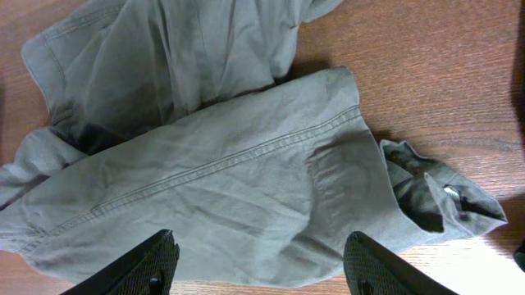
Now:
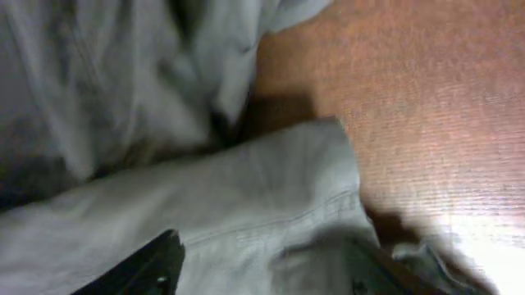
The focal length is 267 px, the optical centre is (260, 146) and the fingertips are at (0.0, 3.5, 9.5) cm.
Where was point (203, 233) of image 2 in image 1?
[265, 137]
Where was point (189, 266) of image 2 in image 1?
[257, 160]
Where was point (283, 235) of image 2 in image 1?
[314, 138]
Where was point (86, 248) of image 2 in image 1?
[193, 152]
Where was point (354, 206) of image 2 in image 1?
[357, 115]
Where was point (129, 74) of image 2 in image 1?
[226, 45]
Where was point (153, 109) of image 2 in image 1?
[239, 64]
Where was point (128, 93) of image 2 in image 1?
[224, 56]
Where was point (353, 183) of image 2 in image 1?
[357, 99]
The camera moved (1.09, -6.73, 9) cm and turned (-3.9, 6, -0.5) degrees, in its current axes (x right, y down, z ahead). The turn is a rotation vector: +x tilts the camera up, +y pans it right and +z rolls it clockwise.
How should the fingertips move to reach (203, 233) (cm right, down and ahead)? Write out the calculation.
Match in image 1: (265, 137)
Lens distortion: small
Corrected for the turn = (265, 137) rotated by (3.9, -6, 0.5) degrees = (237, 119)
Shift in y = 119 - 233 = -114 px
Pixels from centre = 119 - 146 = -27 px
Depth = (focal length * move down - pixels from centre * move ahead) / shift = (267 * (-6.73) - (-27) * 9) / (-114) = (-1796.91 - (-243)) / (-114) = -1553.91 / (-114) = 13.6 cm
Right of the camera = (x - centre x) * depth / focal length = (203 - 260) * 13.6 / 267 = -2.9 cm
Down from the camera = (y - centre y) * depth / focal length = (233 - 146) * 13.6 / 267 = 4.4 cm
Offset = (right, down, depth) - fingertips = (-2.9, 4.4, 13.6) - (0.0, 3.5, 9.5) = (-2.9, 0.9, 4.1) cm
Is that point where the fingertips would close? no
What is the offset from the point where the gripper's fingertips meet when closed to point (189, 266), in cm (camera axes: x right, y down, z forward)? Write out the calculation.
Match in image 1: (257, 160)
Lens distortion: small
Corrected for the turn = (257, 160) rotated by (3.9, -6, 0.5) degrees = (229, 142)
Shift in y = 142 - 266 = -124 px
Pixels from centre = 142 - 146 = -4 px
Depth = (focal length * move down - pixels from centre * move ahead) / shift = (267 * (-6.73) - (-4) * 9) / (-124) = (-1796.91 - (-36)) / (-124) = -1760.91 / (-124) = 14.2 cm
Right of the camera = (x - centre x) * depth / focal length = (189 - 260) * 14.2 / 267 = -3.8 cm
Down from the camera = (y - centre y) * depth / focal length = (266 - 146) * 14.2 / 267 = 6.4 cm
Offset = (right, down, depth) - fingertips = (-3.8, 6.4, 14.2) - (0.0, 3.5, 9.5) = (-3.8, 2.9, 4.7) cm
Is that point where the fingertips would close? no
